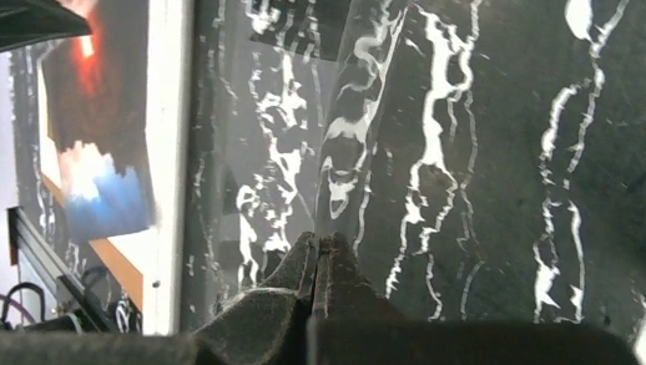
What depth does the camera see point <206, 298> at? 398 mm.
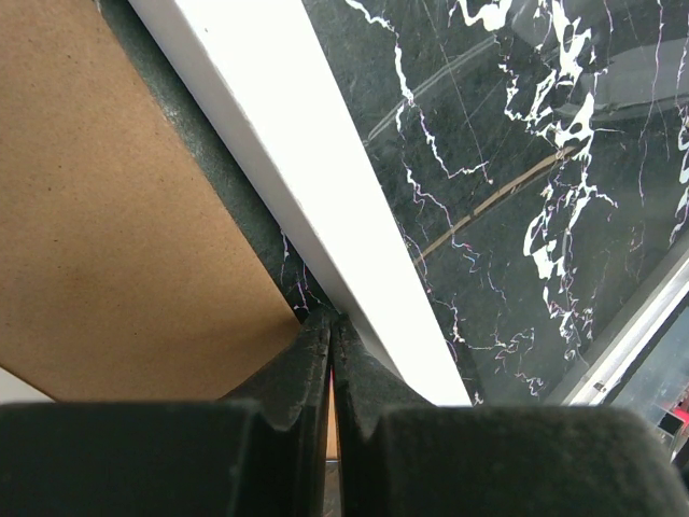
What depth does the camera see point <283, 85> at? 86 mm.
